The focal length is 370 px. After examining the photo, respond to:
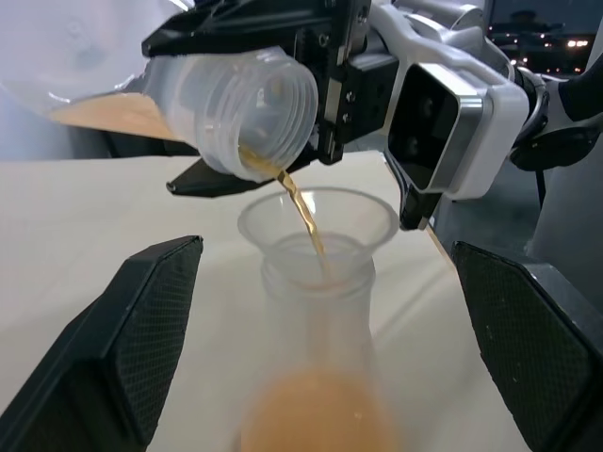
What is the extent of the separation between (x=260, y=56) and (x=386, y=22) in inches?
2.25

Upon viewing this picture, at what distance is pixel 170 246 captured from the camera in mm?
89

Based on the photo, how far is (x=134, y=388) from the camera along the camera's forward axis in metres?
0.06

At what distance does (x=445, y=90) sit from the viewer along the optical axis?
11.5cm

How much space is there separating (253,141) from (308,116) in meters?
0.02

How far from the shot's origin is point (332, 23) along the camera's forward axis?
0.400ft

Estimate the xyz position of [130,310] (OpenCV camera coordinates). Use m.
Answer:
(-0.029, 0.014, 0.062)

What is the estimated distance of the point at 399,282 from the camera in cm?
33.1

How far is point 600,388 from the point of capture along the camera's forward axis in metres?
0.06

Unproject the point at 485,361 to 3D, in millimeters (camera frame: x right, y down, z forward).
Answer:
(42, 31, 85)

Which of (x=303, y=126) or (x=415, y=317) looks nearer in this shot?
(x=303, y=126)

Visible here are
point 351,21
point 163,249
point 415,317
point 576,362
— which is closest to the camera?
point 576,362

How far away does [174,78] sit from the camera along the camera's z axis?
11.6 cm

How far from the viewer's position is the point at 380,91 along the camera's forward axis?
140 mm

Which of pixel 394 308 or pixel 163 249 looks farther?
pixel 394 308

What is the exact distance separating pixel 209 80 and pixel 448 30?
101 mm

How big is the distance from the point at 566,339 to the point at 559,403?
0.037 ft
